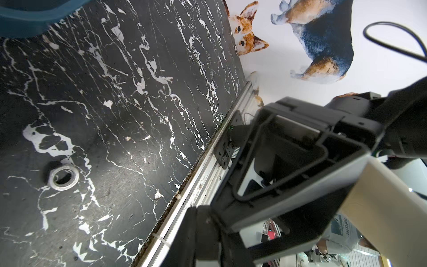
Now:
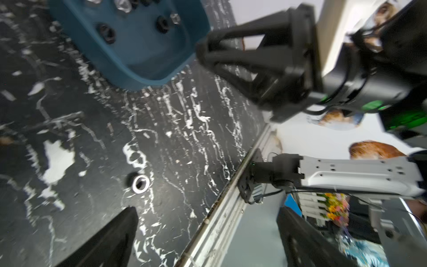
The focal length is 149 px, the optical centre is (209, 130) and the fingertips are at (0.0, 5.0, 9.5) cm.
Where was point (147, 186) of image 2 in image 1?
[77, 178]
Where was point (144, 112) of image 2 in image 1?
[55, 75]
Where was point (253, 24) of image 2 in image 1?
out of view
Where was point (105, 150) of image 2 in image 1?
out of view
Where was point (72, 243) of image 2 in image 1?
out of view
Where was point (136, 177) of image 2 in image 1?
[53, 171]
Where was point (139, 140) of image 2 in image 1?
[53, 117]
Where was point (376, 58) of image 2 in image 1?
out of view
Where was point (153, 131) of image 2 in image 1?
[78, 102]
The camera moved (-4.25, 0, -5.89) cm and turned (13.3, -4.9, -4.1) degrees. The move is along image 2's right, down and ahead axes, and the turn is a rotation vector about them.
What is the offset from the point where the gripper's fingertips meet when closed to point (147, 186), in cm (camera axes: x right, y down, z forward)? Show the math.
Same point in image 1: (77, 178)
Lens distortion: small
Corrected for the turn = (77, 178) rotated by (-13.3, 4.9, 4.1) degrees = (83, 205)
Parallax in x = 83 - 147 = -64 px
Pixels from centre = 83 - 209 = -126 px
Depth = (focal length * move right - pixels from centre * move ahead) / parallax = (149 * (-4.25) - (-126) * (-5.89)) / (-64) = (-633.25 - 742.14) / (-64) = -1375.39 / (-64) = 21.5 cm
Right of the camera: about -8.9 cm
Down from the camera: about 7.6 cm
From the fingertips = (right, down, depth) - fingertips = (-8.9, 7.6, 21.5) - (0.0, 5.0, 9.5) = (-8.9, 2.6, 12.0) cm
Between the fingers? no
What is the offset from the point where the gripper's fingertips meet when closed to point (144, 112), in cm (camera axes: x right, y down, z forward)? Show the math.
Same point in image 1: (55, 75)
Lens distortion: small
Corrected for the turn = (55, 75) rotated by (-13.3, 4.9, 4.1) degrees = (90, 106)
Parallax in x = 90 - 144 = -54 px
Pixels from centre = 90 - 209 = -119 px
Depth = (focal length * move right - pixels from centre * move ahead) / parallax = (149 * (-4.25) - (-119) * (-5.89)) / (-54) = (-633.25 - 700.91) / (-54) = -1334.16 / (-54) = 24.7 cm
Right of the camera: about -10.7 cm
Down from the camera: about -2.7 cm
From the fingertips = (right, down, depth) - fingertips = (-10.7, -2.7, 24.7) - (0.0, 5.0, 9.5) = (-10.7, -7.7, 15.2) cm
Between the fingers? no
